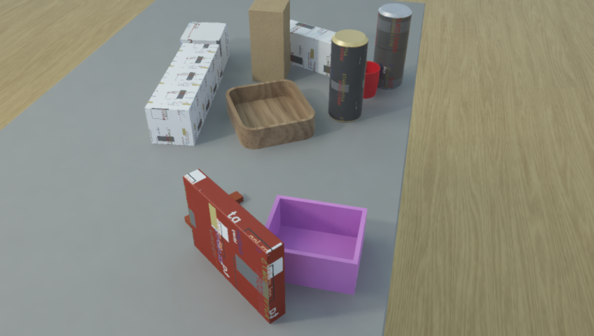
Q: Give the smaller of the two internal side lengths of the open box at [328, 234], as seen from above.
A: 8 centimetres
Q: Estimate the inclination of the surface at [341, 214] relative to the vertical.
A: 0°
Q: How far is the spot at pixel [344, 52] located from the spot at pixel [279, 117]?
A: 15 centimetres
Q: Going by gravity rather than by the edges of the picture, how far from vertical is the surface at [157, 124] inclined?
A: 0°
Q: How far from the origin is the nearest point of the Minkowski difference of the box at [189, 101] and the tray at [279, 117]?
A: 3 centimetres
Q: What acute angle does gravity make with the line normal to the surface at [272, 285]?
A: 90°
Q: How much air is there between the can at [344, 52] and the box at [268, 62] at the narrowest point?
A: 11 centimetres
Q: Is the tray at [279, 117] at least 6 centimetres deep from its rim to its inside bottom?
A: no
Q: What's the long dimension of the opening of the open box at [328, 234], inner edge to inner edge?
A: 10 centimetres
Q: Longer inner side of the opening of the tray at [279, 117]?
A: 12 centimetres
